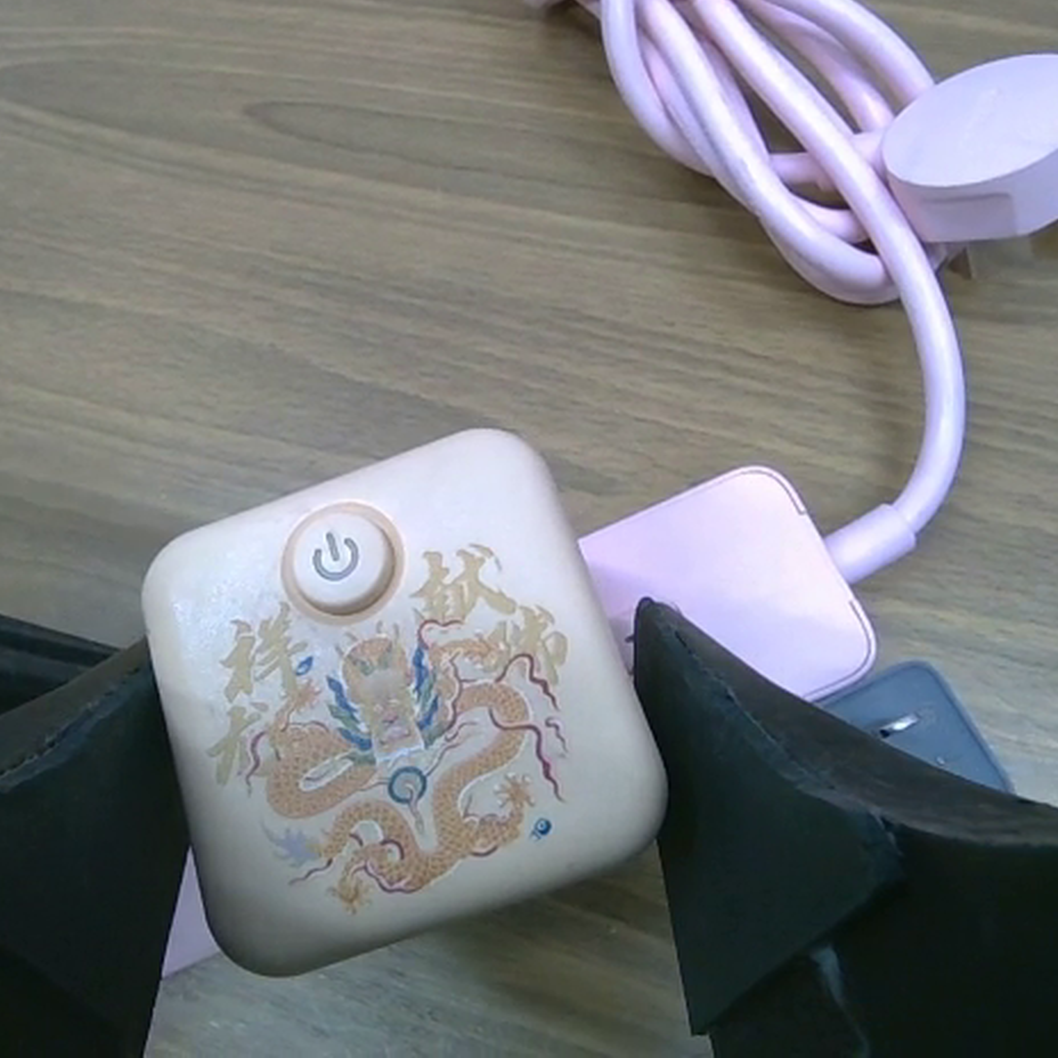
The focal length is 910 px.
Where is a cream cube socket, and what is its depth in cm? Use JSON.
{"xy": [413, 744], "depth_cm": 11.9}
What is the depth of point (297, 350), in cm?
23.7
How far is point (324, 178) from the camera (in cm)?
25.2
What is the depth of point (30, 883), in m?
0.087
